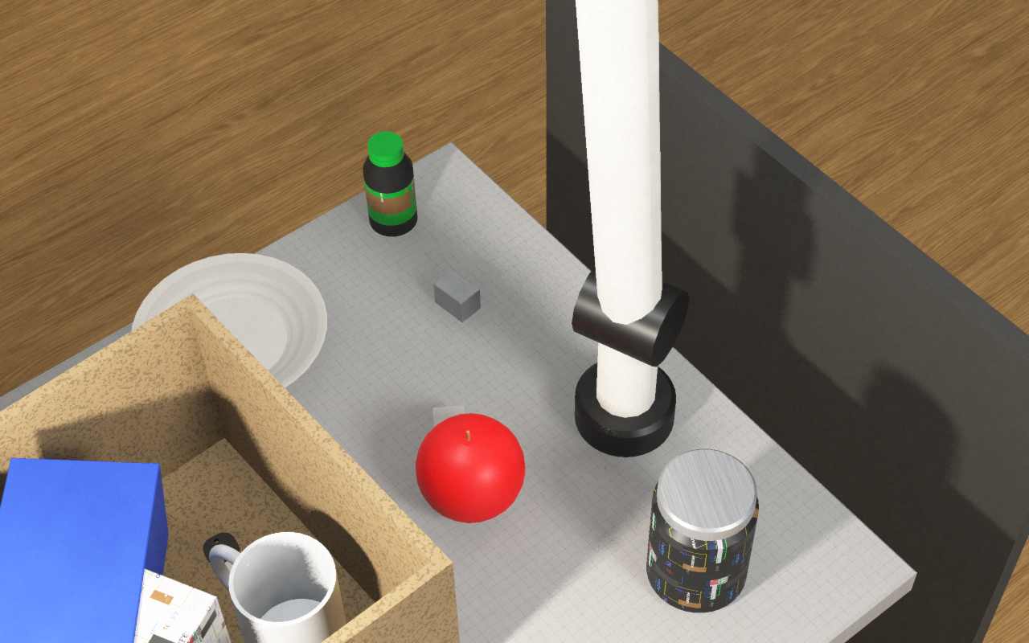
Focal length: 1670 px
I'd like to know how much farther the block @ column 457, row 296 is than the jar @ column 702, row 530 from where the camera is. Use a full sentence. The block @ column 457, row 296 sits deeper in the scene than the jar @ column 702, row 530, by 25 centimetres.
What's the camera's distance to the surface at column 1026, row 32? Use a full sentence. The camera is separated from the surface at column 1026, row 32 by 255 centimetres.
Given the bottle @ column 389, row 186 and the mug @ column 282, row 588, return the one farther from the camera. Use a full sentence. Between the bottle @ column 389, row 186 and the mug @ column 282, row 588, the one lying at greater depth is the bottle.
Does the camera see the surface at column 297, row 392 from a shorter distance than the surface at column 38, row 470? No.
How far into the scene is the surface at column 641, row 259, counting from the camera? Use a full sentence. The range from the camera to the surface at column 641, row 259 is 115 centimetres.
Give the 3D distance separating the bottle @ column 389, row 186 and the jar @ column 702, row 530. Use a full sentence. Measured in 3D, the distance from the bottle @ column 389, row 186 to the jar @ column 702, row 530 is 45 centimetres.
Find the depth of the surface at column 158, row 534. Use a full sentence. Measured from the camera, the surface at column 158, row 534 is 115 centimetres away.
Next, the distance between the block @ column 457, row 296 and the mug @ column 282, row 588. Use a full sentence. Measured in 3D, the distance from the block @ column 457, row 296 to the mug @ column 282, row 588 is 30 centimetres.
